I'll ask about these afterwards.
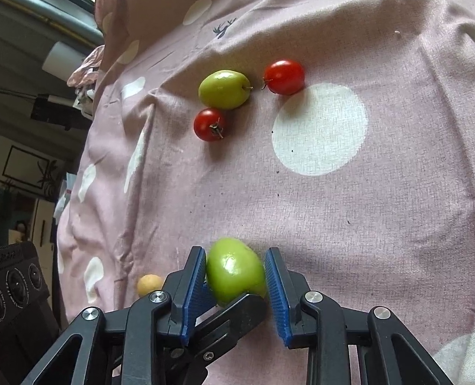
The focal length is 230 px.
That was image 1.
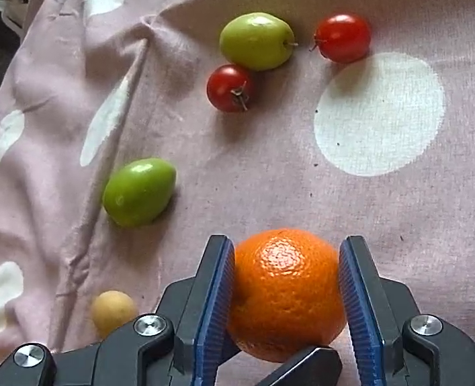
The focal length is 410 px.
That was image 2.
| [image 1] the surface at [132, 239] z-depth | 18.6 cm |
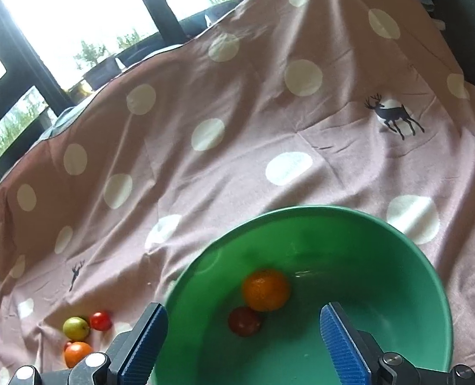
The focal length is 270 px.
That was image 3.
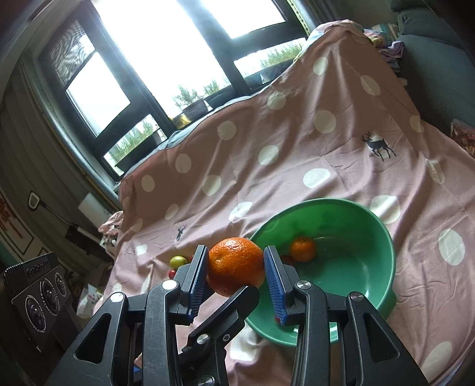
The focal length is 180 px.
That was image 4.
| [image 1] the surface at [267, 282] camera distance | 10.8 cm |
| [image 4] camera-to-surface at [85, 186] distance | 102.2 cm |
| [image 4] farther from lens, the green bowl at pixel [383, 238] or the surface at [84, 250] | the surface at [84, 250] |
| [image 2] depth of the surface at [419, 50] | 18.9 cm |
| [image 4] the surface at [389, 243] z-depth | 14.6 cm |
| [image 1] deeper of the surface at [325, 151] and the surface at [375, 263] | the surface at [325, 151] |
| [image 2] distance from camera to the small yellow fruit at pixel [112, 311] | 20.7 cm |
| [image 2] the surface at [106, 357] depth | 7.5 cm |
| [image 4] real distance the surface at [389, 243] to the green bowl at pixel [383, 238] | 1.6 cm |
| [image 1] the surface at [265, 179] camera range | 15.3 cm |
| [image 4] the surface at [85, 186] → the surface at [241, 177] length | 125.4 cm |
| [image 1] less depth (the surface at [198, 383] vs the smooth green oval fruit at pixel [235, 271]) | the surface at [198, 383] |
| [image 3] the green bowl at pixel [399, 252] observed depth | 15.5 cm |
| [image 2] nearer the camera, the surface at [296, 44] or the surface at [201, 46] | the surface at [296, 44] |
